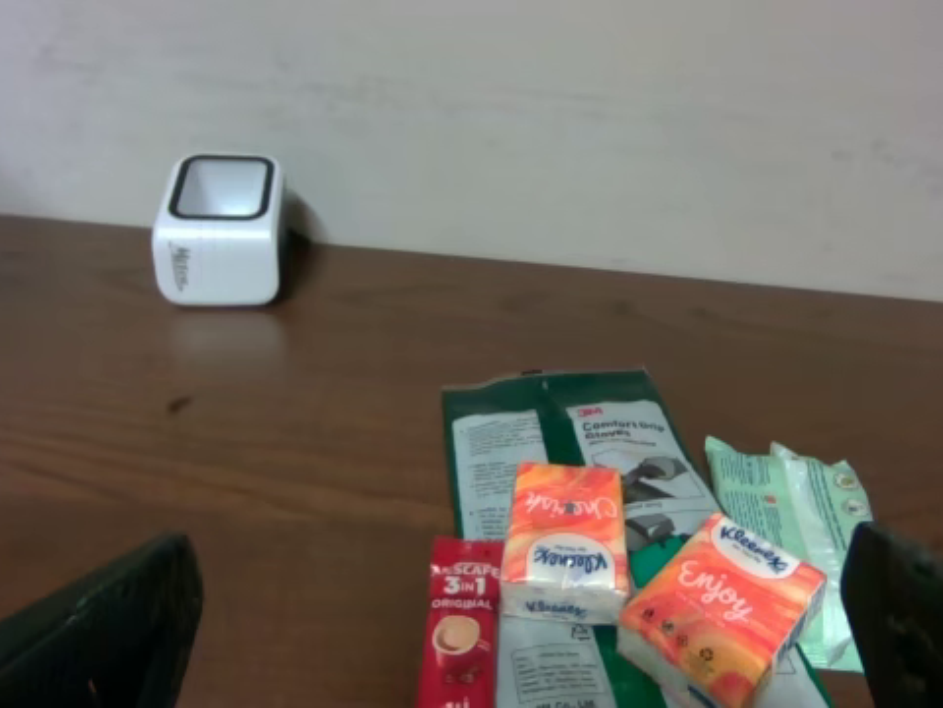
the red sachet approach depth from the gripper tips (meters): 0.114
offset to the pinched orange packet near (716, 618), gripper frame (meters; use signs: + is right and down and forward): 0.076, 0.118, 0.103
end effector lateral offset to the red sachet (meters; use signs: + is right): -0.020
